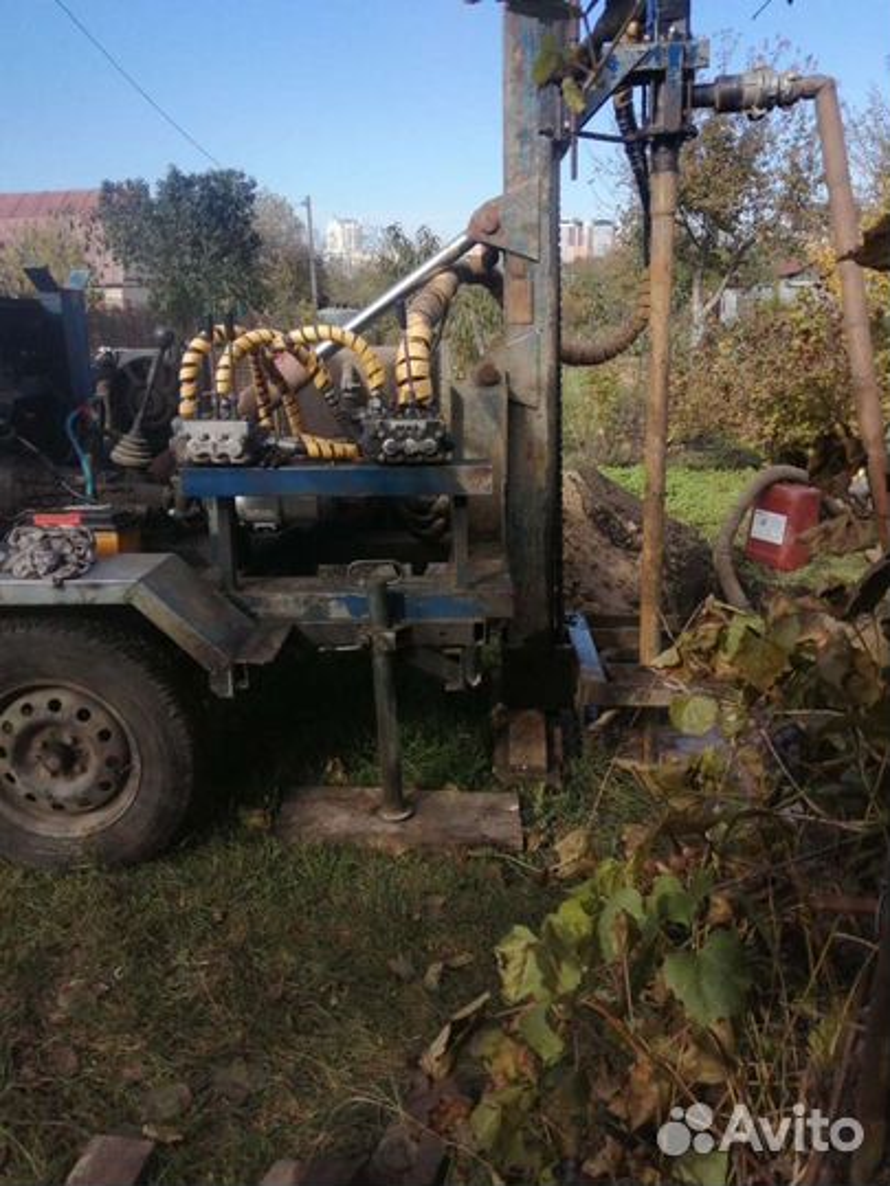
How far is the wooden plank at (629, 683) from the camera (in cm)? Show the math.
Endpoints: (578, 686), (679, 688)
Real size ≈ 34.8 cm
Size in pixels = √((679 − 578)² + (688 − 686)²) = 101 px
Focal length ≈ 1010 px
Depth = focal length × real size ÷ size in pixels = 1010 × 34.8 ÷ 101 = 348.0 cm
